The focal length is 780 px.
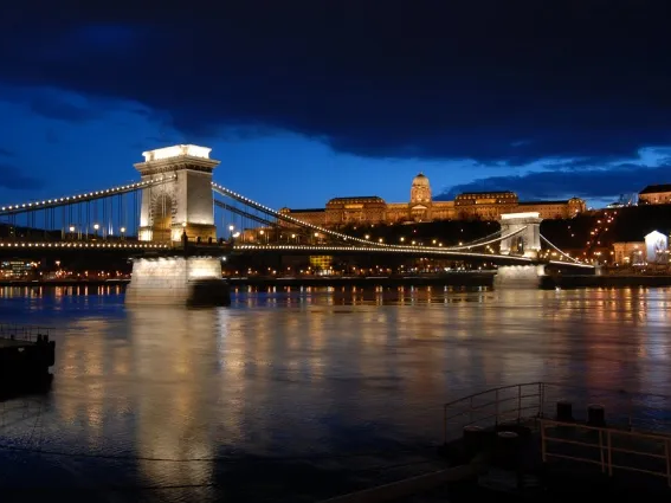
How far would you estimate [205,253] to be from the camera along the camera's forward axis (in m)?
57.8

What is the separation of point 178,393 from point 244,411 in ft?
11.2

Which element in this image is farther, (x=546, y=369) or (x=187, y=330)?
(x=187, y=330)

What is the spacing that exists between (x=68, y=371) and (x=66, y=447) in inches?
444

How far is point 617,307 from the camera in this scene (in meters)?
59.0

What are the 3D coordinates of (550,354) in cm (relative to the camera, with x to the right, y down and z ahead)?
(780, 373, 2797)

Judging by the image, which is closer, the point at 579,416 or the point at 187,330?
the point at 579,416

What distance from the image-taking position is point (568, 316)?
162 ft

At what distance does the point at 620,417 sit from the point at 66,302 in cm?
7135

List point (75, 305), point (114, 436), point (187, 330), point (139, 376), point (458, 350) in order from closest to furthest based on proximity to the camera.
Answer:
1. point (114, 436)
2. point (139, 376)
3. point (458, 350)
4. point (187, 330)
5. point (75, 305)

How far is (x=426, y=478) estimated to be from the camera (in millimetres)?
7989

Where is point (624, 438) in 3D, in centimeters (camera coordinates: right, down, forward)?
(415, 269, 1108)

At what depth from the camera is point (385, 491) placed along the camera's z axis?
23.6ft

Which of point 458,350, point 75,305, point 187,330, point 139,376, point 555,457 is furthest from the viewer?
point 75,305

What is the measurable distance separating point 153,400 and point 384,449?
7803 mm

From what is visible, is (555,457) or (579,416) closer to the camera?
(555,457)

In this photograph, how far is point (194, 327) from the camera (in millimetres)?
41174

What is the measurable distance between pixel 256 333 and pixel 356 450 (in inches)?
989

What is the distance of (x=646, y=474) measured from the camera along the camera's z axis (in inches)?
362

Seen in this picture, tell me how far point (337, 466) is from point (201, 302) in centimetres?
4630

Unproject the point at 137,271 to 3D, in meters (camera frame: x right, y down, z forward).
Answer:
(-15.43, 1.57, 61.04)

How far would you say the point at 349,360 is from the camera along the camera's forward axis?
2692cm

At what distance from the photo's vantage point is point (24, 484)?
11.8m
